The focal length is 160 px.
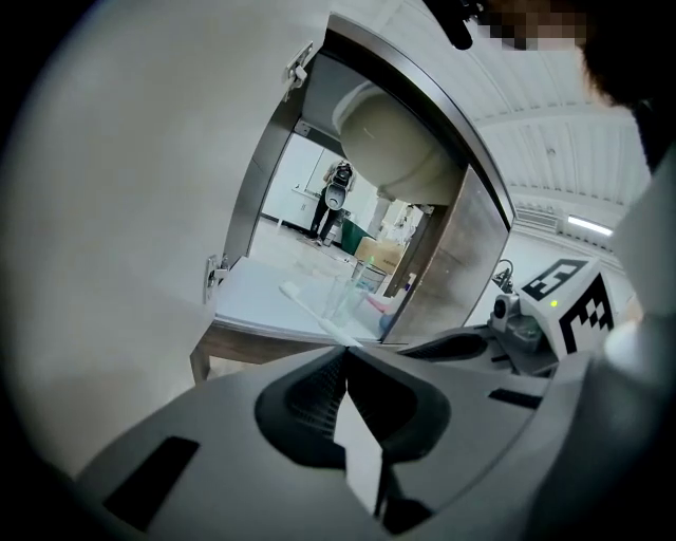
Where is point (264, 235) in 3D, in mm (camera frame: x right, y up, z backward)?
(-914, 409, -1789)

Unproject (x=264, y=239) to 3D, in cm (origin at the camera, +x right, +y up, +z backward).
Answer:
(-82.6, 32.3, -162.0)

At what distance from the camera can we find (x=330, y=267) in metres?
1.68

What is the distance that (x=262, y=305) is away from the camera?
0.969 feet

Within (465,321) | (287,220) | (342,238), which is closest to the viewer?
(465,321)

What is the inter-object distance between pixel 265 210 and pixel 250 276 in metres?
3.39

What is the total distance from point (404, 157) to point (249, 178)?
360 mm

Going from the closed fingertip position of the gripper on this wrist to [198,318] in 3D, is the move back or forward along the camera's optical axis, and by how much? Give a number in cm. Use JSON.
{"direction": "forward", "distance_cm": 3.9}

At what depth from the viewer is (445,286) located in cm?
35.5

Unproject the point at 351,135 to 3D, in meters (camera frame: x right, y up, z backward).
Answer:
(0.029, 0.378, -0.375)

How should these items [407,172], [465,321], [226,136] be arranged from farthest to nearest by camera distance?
[465,321]
[407,172]
[226,136]

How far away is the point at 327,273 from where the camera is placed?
4.866 ft

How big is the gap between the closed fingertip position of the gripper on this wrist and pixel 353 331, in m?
0.26

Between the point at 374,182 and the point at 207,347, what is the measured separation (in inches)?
23.68

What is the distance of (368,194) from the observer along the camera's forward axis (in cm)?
385.0

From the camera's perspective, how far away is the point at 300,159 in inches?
119.73

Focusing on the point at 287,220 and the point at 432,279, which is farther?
the point at 287,220

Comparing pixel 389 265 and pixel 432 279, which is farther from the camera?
pixel 389 265

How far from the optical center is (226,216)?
0.16m

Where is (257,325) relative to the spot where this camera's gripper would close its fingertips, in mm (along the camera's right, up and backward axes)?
(-150, -43, -135)

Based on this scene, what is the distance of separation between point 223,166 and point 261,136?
0.597ft

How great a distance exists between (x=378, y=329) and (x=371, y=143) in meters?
0.49

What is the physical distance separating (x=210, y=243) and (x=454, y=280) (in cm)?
48.7

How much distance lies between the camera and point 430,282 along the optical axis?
1.077ft

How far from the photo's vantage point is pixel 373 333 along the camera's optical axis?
0.38m

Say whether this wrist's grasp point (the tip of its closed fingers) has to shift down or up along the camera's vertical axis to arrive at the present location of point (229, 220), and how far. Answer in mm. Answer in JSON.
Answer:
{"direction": "up", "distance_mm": 116}

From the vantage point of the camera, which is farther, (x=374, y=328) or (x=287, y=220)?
(x=287, y=220)
